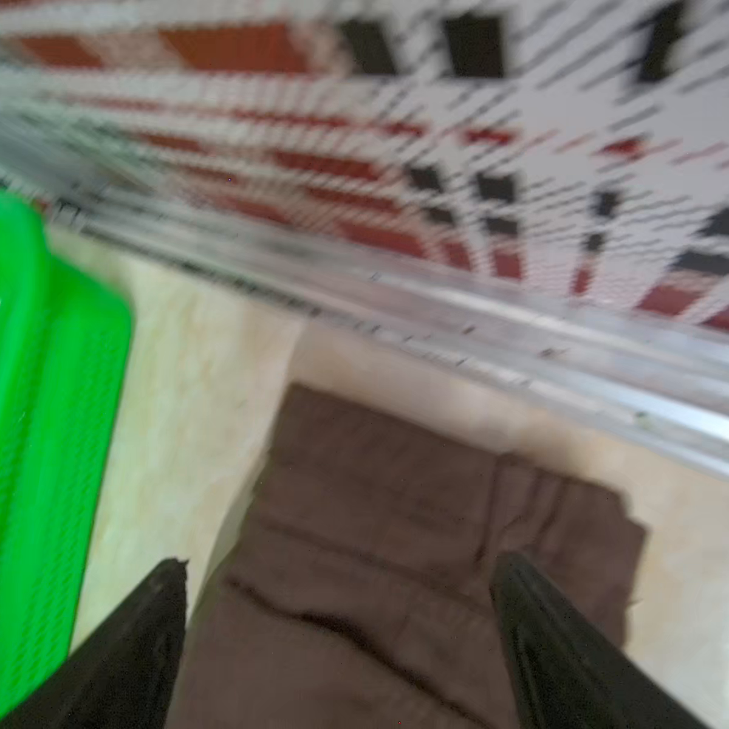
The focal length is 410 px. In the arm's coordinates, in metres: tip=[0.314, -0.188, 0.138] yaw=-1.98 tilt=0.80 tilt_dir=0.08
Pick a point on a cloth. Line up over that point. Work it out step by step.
Cloth: pixel (347, 631)
Where the gripper would land: (447, 522)
Offset right in the image ≈ -0.053 m
Offset up in the image ≈ -0.052 m
Image right, in the arm's axes = (cos(yaw), sin(yaw)) = (cos(-1.98), sin(-1.98)) = (-0.398, -0.917)
Image up, in the arm's axes = (-sin(yaw), cos(yaw)) = (0.917, -0.398)
Move = offset right × image right + offset up × image up = -0.053 × (-0.398, -0.917) + (-0.052) × (0.917, -0.398) = (-0.027, 0.069) m
Goal = tip + move = (0.314, -0.188) + (-0.027, 0.069) = (0.287, -0.119) m
Length of the move = √((-0.027)² + 0.069²) = 0.074 m
Lined up before the move (within 0.02 m)? 0.074 ≥ 0.02, so no
